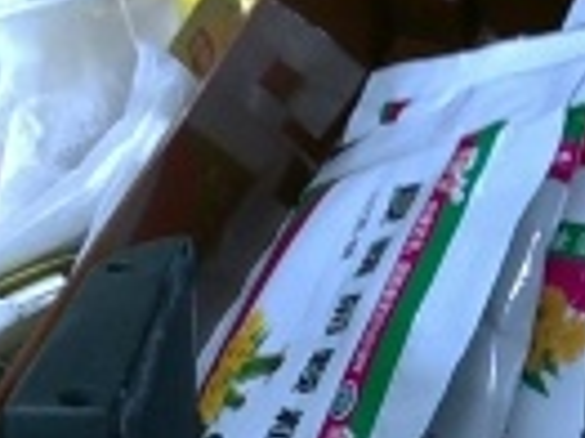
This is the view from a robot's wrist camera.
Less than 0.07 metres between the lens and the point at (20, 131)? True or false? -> False.
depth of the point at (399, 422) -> 0.125 metres.
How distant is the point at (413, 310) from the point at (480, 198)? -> 0.021 metres.
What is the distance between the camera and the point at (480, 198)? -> 0.144 metres.
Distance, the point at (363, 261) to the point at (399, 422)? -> 0.033 metres.
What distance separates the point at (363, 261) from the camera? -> 0.151 metres.
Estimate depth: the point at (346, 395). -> 0.131 metres.
